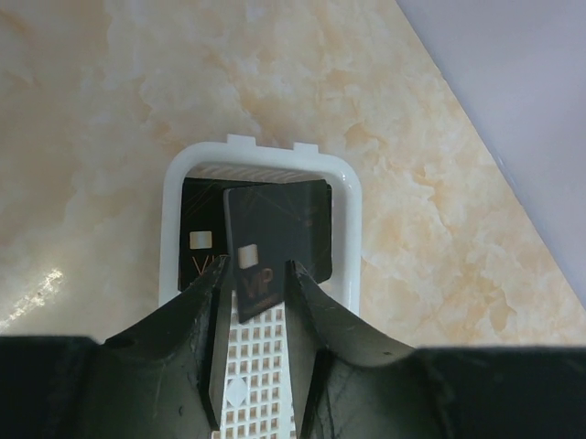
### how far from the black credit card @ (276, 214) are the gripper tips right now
5.3 centimetres

